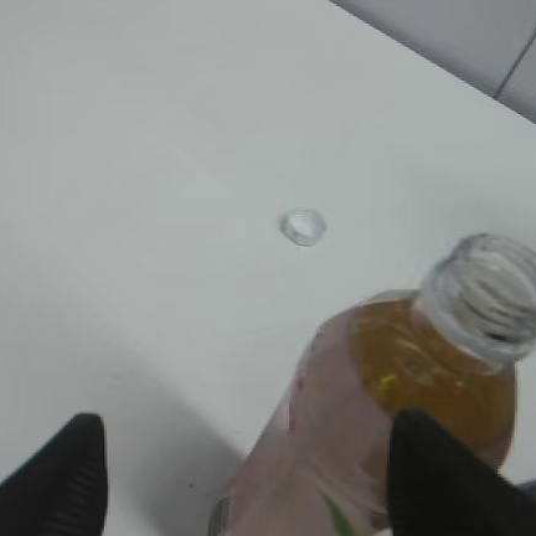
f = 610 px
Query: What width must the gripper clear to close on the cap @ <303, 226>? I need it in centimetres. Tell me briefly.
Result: The breadth of the cap @ <303, 226> is about 3.6 cm.
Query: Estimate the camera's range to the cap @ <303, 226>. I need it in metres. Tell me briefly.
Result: The cap @ <303, 226> has a depth from the camera of 0.457 m.
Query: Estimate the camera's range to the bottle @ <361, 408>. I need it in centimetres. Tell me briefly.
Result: The range from the camera to the bottle @ <361, 408> is 16.6 cm.
